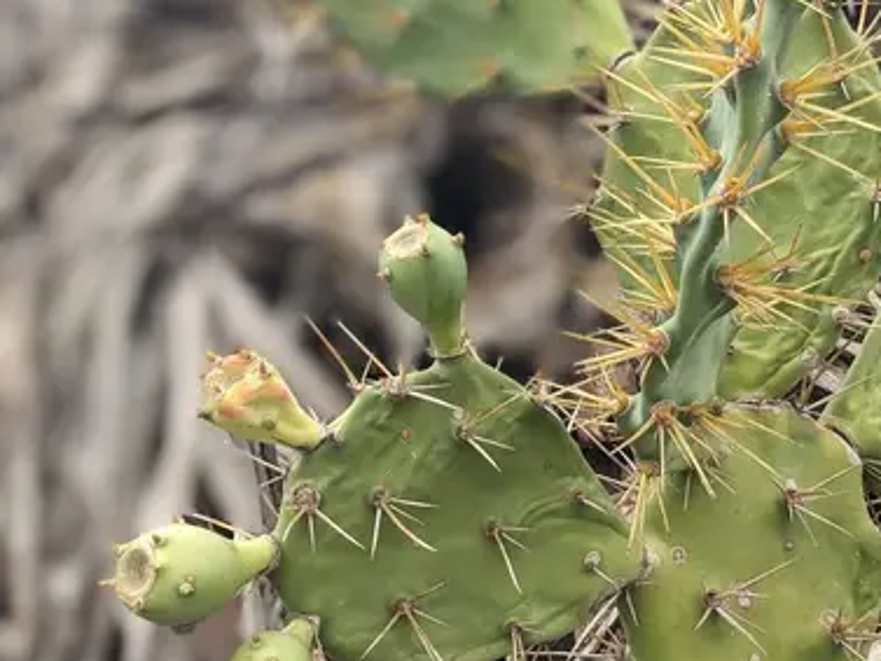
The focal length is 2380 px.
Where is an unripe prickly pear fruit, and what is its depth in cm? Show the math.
Position in the image: (188, 573)
Edge pixels: (108, 585), (276, 554)
Apparent size = sqrt((276 - 108)**2 + (585 - 554)**2) = 171 px
Real size ~ 5.8 cm
Depth = focal length * real size / apparent size = 2380 * 5.8 / 171 = 80.7 cm
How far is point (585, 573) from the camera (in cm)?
89.7
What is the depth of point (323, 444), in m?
0.86
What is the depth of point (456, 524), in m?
0.89
